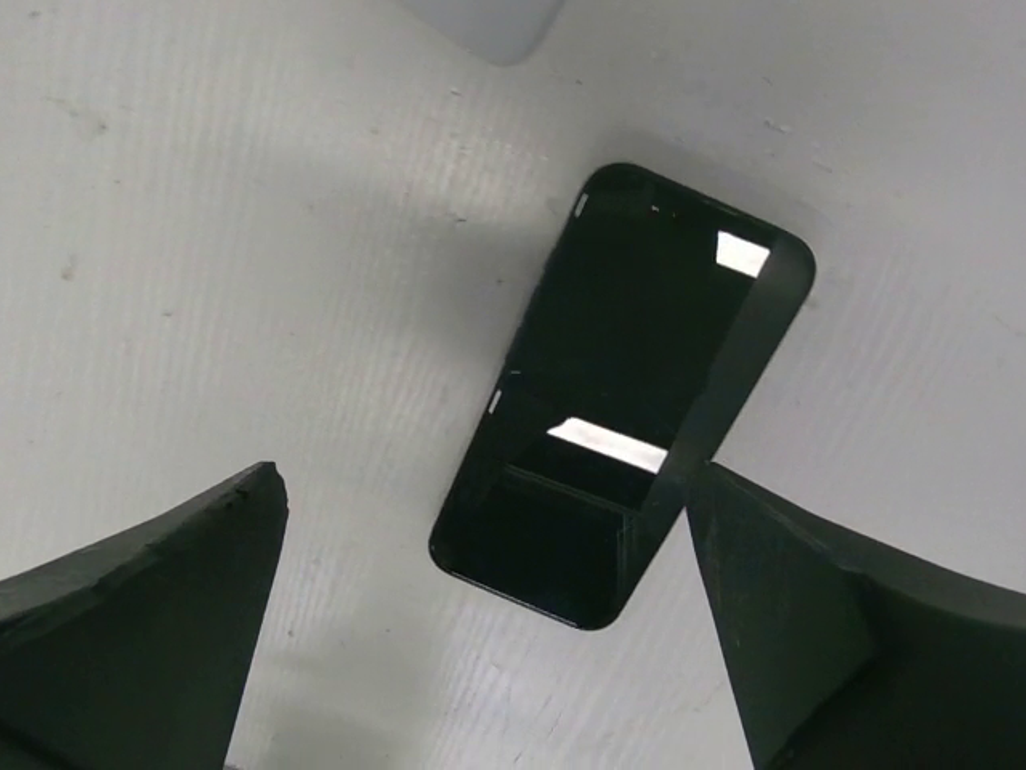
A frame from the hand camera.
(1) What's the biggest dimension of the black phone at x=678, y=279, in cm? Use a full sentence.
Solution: The longest side of the black phone at x=678, y=279 is approximately 14.5cm.
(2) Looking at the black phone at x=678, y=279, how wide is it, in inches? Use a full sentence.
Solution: The width across the black phone at x=678, y=279 works out to 2.8in.
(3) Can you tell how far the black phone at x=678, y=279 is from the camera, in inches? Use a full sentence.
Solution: Along the camera's viewing axis, the black phone at x=678, y=279 is 7.9in out.
